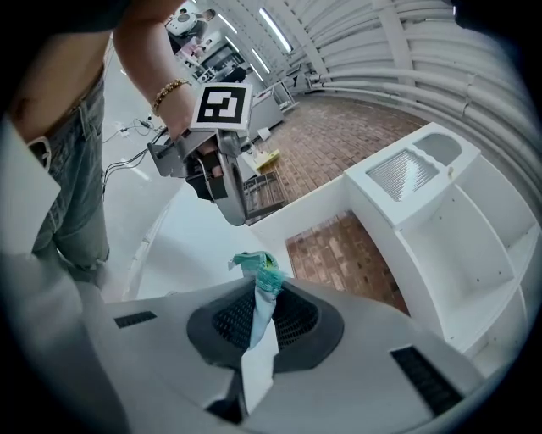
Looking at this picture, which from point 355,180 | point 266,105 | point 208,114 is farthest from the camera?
point 266,105

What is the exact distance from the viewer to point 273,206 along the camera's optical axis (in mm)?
915

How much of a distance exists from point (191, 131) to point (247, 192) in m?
1.245

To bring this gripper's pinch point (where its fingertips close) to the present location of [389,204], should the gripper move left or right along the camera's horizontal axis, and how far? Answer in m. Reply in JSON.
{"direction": "right", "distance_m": 0.366}

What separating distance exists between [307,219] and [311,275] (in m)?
0.303

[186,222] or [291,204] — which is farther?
[291,204]

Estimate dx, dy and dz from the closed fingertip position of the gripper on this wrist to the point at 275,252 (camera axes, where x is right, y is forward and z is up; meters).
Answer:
(0.037, 0.620, -0.178)

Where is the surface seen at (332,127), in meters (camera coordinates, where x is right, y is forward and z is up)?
(0.711, 1.216, 0.979)

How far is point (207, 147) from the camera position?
0.447 ft

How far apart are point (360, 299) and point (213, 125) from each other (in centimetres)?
18.9

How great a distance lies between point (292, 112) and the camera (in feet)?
7.417

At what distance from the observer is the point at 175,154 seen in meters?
0.138

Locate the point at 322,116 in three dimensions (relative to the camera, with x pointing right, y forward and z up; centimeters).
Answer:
(73.9, 148.8, 137.6)

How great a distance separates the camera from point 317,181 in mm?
947

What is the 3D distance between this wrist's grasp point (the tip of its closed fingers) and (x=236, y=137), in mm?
167

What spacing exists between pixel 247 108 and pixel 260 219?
0.924m

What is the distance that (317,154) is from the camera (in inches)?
43.80

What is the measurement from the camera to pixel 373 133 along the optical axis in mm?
840

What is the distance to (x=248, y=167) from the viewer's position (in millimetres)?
1275

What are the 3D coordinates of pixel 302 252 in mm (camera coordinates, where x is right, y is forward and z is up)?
(191, 724, -233)

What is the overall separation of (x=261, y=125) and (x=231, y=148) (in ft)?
8.080

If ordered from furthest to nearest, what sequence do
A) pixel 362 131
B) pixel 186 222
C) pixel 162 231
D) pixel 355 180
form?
pixel 362 131, pixel 355 180, pixel 186 222, pixel 162 231

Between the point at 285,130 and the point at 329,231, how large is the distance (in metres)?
1.838

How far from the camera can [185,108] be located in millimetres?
118

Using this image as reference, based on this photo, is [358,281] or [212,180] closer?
[212,180]

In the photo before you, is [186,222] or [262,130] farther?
[262,130]

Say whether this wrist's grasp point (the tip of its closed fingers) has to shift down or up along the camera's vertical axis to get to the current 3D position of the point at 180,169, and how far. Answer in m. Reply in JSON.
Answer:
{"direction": "up", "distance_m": 0.113}
